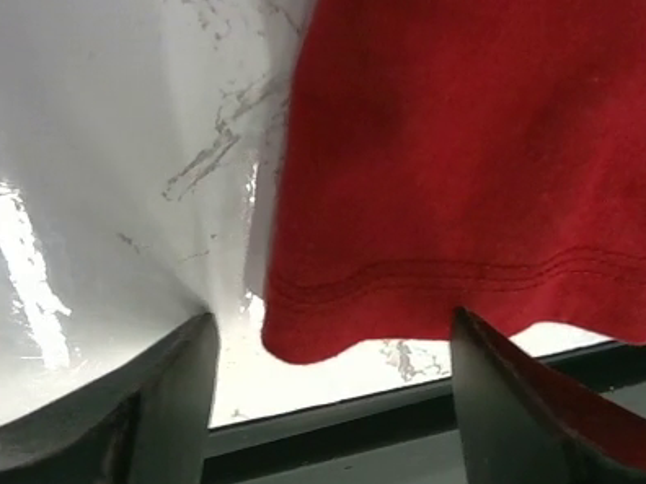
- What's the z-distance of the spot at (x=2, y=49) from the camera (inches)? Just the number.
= 3.7
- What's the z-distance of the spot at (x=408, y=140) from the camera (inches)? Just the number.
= 4.7
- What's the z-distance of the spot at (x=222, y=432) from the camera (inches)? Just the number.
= 7.6
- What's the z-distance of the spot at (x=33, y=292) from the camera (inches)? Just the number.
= 5.1
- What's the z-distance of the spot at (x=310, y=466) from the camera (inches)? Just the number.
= 8.7
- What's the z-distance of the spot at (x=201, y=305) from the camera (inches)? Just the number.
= 5.8
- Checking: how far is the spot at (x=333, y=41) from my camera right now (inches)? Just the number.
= 4.2
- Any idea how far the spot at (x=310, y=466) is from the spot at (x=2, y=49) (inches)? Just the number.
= 6.7
